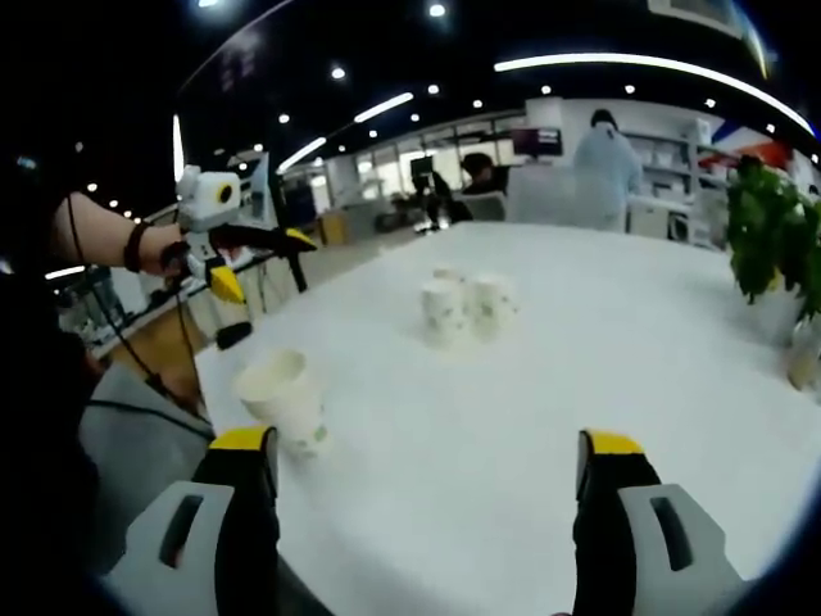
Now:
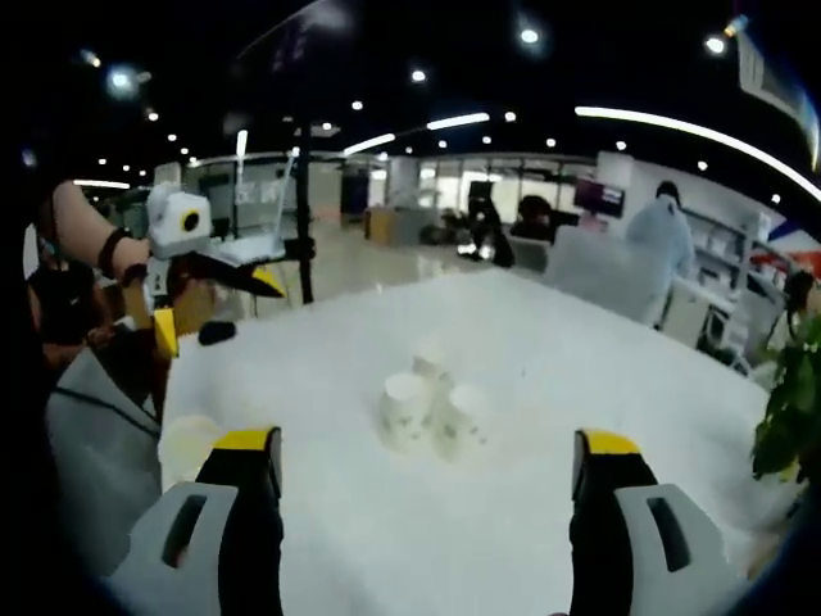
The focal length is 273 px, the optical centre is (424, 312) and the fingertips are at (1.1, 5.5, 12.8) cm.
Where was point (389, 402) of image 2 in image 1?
[431, 299]
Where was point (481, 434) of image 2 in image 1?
[512, 303]
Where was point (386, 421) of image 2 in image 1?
[432, 320]
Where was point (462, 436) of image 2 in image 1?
[498, 310]
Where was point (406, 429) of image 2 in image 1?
[450, 319]
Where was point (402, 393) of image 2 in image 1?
[440, 289]
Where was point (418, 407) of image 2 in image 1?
[456, 298]
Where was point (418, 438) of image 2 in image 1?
[462, 327]
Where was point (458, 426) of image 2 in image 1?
[493, 301]
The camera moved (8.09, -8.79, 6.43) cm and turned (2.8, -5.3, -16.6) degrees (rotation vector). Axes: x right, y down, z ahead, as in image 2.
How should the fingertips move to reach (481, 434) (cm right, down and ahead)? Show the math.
Same point in image 1: (512, 303)
Lens distortion: too large to triangulate
Estimated depth ≈ 27.1 cm
Right of the camera ≈ 6.2 cm
Down from the camera ≈ 13.2 cm
From the fingertips = (right, down, depth) - fingertips = (6.2, 13.2, 27.1) - (1.1, 5.5, 12.8) = (5.1, 7.7, 14.3) cm
Would closing now pinch that exact spot? no
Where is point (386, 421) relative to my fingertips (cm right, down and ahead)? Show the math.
Same point in image 1: (432, 320)
Lens distortion: too large to triangulate
Estimated depth ≈ 29.1 cm
Right of the camera ≈ -4.3 cm
Down from the camera ≈ 12.3 cm
From the fingertips = (right, down, depth) - fingertips = (-4.3, 12.3, 29.1) - (1.1, 5.5, 12.8) = (-5.4, 6.8, 16.3) cm
Would closing now pinch that exact spot? no
